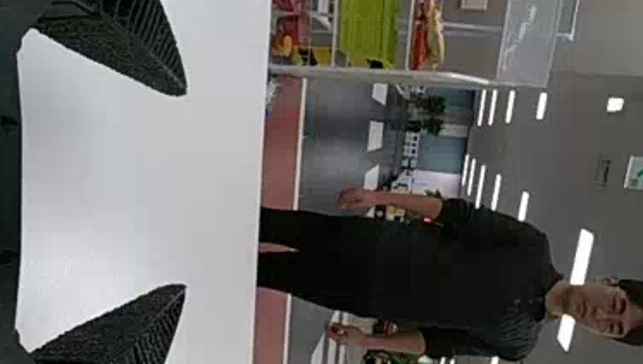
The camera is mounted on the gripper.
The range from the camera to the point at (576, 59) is 1.74 m.
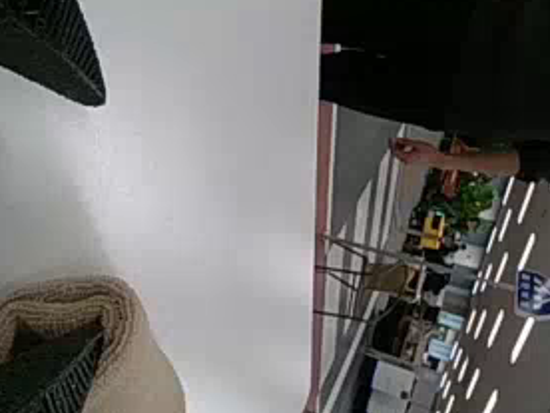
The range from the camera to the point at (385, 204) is 5.85 m.
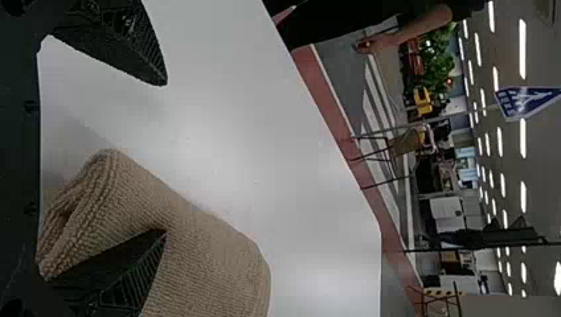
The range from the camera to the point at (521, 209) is 6.29 m.
